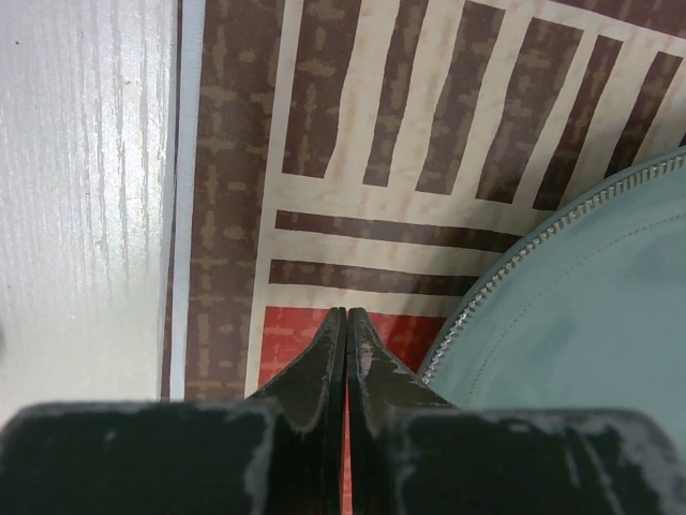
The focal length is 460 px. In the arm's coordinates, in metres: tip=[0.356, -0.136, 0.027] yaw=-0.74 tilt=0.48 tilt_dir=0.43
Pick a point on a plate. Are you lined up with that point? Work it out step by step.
Plate: at (631, 311)
Spot straight below the gripper: (339, 295)
Error right in the image ≈ 0.117 m
Error up in the image ≈ -0.019 m
Image right, in the arm's axes = (cos(yaw), sin(yaw)) = (cos(-0.74), sin(-0.74)) = (0.738, -0.674)
Image up, in the arm's axes = (-sin(yaw), cos(yaw)) = (0.674, 0.738)
Move = error right × image right + error up × image up = 0.117 × (0.738, -0.674) + (-0.019) × (0.674, 0.738) = (0.074, -0.093) m
Target = tip + move = (0.356, -0.136) + (0.074, -0.093) = (0.430, -0.229) m
Distance to move = √(0.074² + (-0.093)²) = 0.119 m
Lined up (within 0.02 m)? 0.119 ≥ 0.02, so no
